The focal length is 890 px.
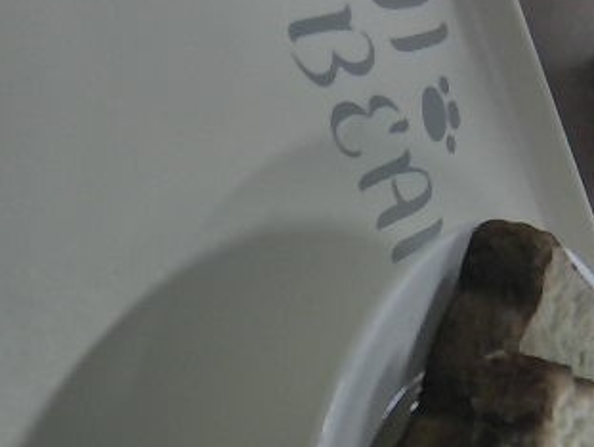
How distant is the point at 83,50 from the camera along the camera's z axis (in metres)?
0.154

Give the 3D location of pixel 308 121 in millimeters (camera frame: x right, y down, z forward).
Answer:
(2, -23, 200)

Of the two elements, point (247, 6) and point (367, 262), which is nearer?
point (247, 6)

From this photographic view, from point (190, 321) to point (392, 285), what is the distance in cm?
6.8

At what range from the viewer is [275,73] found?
0.635ft

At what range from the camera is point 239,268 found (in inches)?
7.00

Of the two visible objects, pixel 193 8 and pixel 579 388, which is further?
pixel 193 8

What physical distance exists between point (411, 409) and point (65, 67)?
8.9cm

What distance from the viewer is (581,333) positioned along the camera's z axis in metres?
0.177

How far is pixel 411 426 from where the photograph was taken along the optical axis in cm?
16.1

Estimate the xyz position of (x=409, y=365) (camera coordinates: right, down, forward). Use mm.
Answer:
(22, 28, 174)

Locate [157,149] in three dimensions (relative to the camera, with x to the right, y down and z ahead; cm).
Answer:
(-2.6, -1.4, 16.5)

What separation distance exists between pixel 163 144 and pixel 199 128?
0.035 ft

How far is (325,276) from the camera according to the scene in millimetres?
199

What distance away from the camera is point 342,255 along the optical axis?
0.671 feet

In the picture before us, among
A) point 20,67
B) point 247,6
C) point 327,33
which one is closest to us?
point 20,67

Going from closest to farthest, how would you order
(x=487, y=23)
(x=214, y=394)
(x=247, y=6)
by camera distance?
(x=214, y=394) → (x=247, y=6) → (x=487, y=23)

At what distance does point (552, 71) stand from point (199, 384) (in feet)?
0.622

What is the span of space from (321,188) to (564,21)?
15.5 cm

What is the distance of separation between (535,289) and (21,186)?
95 millimetres

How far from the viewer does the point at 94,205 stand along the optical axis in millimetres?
152

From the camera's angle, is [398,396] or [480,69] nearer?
[398,396]

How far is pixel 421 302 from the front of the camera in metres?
0.177
